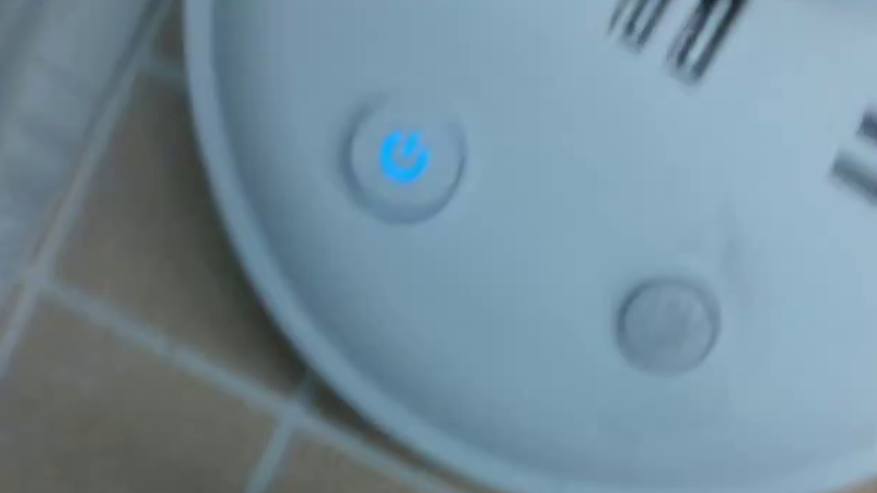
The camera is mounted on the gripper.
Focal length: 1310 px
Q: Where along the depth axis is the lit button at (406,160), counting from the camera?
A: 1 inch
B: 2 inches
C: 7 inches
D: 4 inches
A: C
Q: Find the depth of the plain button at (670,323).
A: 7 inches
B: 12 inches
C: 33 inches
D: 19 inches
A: A
